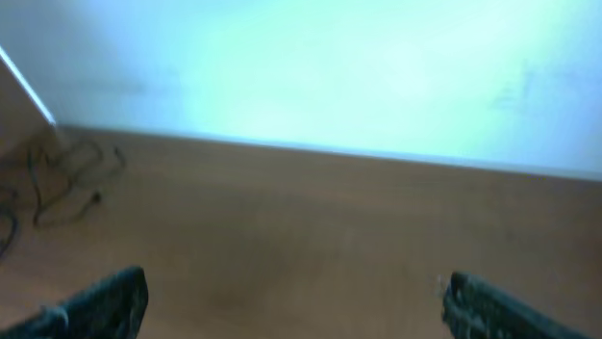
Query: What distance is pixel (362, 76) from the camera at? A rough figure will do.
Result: Close to 57 cm.
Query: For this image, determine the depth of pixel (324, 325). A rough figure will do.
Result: It's about 40 cm away.
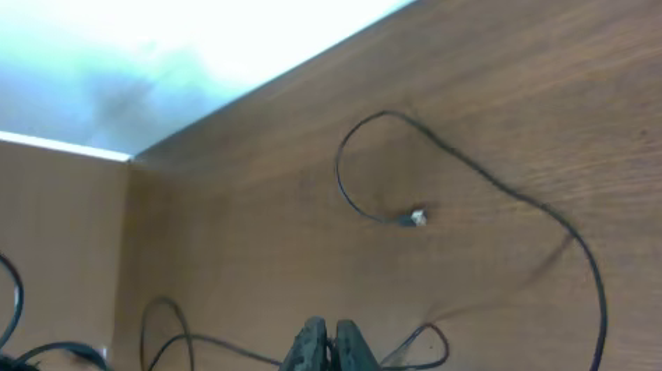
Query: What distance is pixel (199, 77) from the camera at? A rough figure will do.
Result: Close to 67 cm.
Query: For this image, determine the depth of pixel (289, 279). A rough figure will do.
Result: It's about 57 cm away.
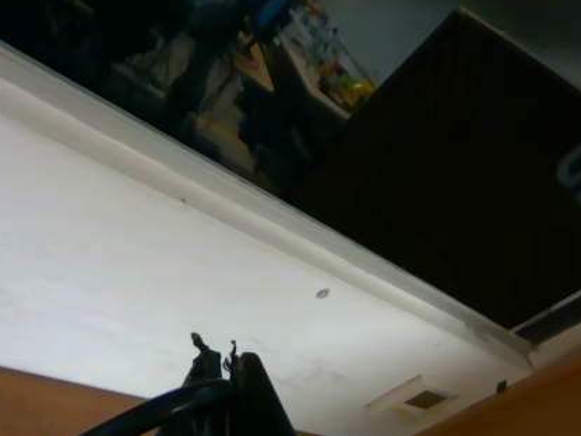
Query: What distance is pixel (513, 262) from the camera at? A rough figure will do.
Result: Close to 74 cm.
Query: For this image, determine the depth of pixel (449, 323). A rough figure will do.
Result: It's about 74 cm away.
